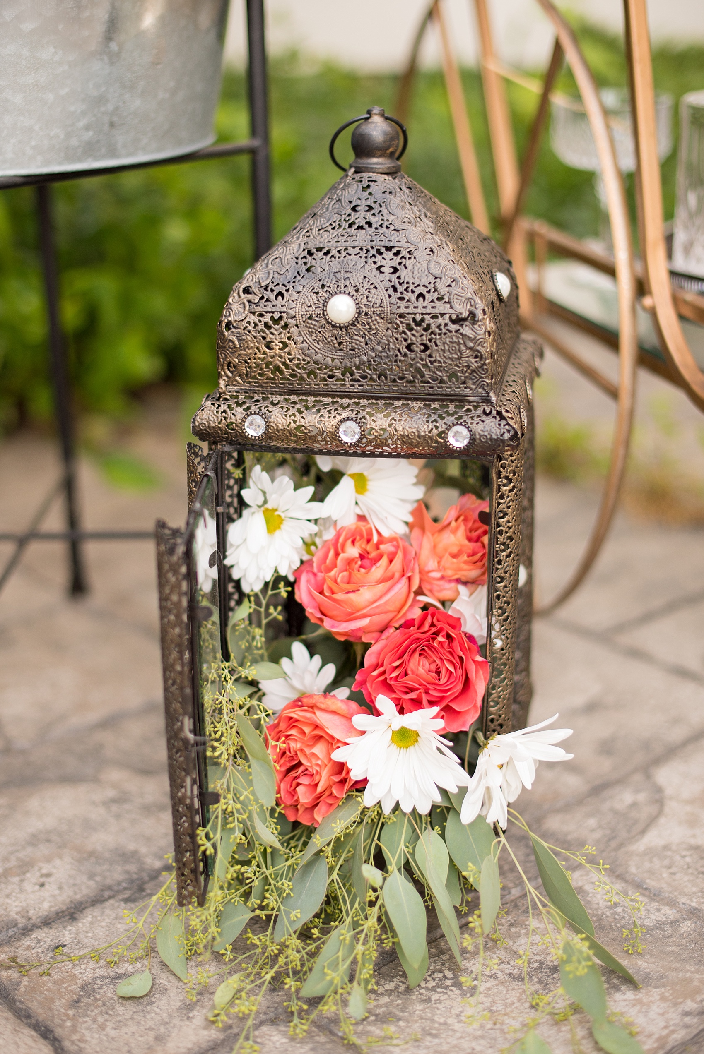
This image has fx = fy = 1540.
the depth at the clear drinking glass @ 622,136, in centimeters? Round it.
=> 127 centimeters
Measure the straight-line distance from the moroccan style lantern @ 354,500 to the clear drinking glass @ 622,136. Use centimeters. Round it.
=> 53 centimeters
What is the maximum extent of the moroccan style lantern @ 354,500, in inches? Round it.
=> 17 inches
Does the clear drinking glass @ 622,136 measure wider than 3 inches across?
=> yes
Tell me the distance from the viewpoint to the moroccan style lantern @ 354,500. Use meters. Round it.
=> 0.90 meters
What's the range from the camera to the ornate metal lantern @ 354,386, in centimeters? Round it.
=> 85 centimeters
